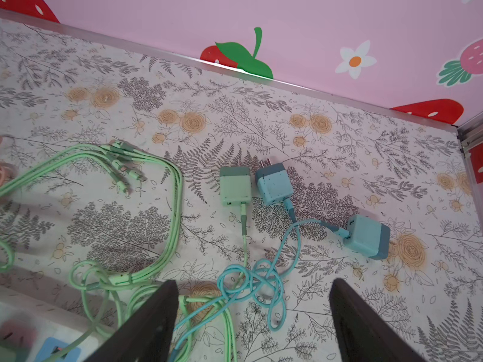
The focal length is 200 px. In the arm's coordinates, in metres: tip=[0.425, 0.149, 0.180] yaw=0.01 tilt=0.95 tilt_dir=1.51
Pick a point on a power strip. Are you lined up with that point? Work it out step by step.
Power strip: at (24, 323)
Where the gripper would land if lowered straight down: (238, 291)
Gap right in the picture ≈ -0.195 m
Gap up in the picture ≈ -0.024 m
Picture right, in the arm's axes = (cos(yaw), sin(yaw)) = (cos(0.01), sin(0.01)) = (1.000, 0.010)
Picture up, in the arm's axes = (-sin(yaw), cos(yaw)) = (-0.010, 1.000)
Move = gap right × picture right + gap up × picture up = -0.195 × (1.000, 0.010) + (-0.024) × (-0.010, 1.000) = (-0.195, -0.026) m
Target = tip + move = (0.425, 0.149) + (-0.195, -0.026) = (0.230, 0.123) m
Distance to move = √((-0.195)² + (-0.026)²) = 0.197 m
Lined up (within 0.02 m)? 0.197 ≥ 0.02, so no
